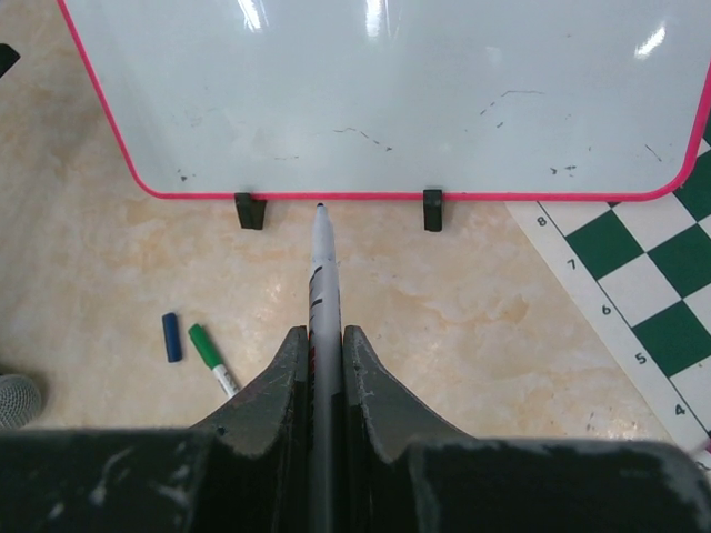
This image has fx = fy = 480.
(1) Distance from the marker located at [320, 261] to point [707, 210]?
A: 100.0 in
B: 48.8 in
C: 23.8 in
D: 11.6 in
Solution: D
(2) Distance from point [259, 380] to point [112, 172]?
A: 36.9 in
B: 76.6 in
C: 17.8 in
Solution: C
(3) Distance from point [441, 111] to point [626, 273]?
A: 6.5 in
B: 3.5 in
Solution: A
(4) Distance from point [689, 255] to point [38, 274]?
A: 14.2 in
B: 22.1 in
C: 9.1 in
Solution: B
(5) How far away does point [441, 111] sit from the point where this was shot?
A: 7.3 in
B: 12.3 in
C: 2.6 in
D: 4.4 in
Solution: B
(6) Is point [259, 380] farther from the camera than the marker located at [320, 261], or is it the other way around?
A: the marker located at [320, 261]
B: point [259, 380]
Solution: A
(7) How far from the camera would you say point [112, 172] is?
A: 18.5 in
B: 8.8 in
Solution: A
